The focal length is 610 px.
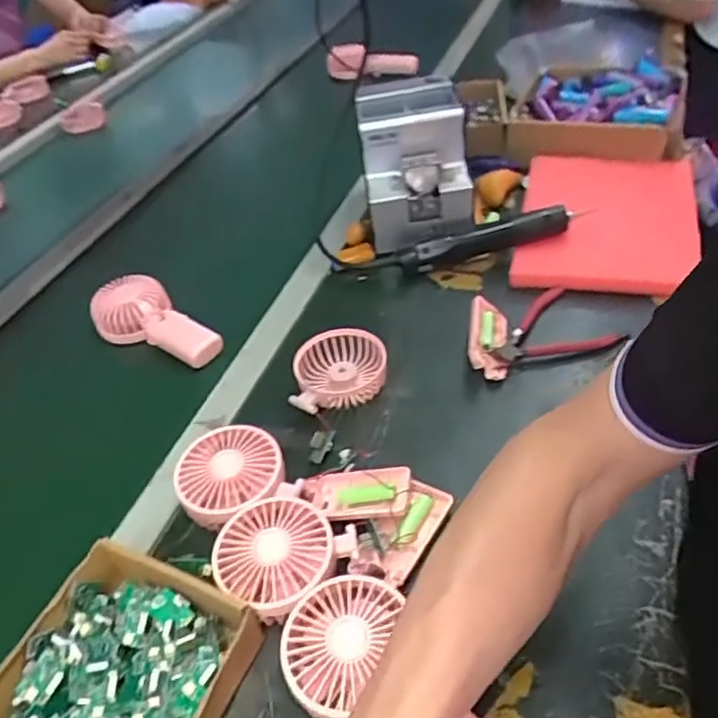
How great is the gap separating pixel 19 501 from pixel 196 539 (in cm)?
35.4

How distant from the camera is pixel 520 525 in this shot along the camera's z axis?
33.1 cm

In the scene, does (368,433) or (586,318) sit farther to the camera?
(586,318)

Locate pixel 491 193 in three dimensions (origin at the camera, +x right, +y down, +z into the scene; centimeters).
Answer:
(17.1, -21.4, 79.2)

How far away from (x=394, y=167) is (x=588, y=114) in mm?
280

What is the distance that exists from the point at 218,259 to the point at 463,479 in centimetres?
76.2

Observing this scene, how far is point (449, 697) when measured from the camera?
29.6 cm

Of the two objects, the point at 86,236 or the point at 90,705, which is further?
the point at 86,236

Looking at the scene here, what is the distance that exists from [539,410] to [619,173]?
33.6 centimetres

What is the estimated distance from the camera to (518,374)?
589mm

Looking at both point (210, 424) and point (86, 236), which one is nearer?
point (210, 424)

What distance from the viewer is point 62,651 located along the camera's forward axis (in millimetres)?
419

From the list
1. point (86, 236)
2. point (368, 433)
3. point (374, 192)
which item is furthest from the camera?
point (86, 236)

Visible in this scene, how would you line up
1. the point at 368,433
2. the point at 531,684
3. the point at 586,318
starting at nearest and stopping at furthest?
the point at 531,684
the point at 368,433
the point at 586,318

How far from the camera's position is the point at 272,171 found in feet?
3.62

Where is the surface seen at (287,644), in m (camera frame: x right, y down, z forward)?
(-0.046, 0.185, 0.398)

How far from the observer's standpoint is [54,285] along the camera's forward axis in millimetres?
825

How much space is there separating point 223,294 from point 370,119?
0.61 m

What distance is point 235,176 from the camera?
107.1 cm

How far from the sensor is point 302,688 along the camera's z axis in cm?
37.8

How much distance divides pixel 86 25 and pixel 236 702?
1.49 m

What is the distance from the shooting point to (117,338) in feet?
2.32

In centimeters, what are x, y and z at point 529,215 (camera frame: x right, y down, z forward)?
(19.2, -16.2, 69.2)
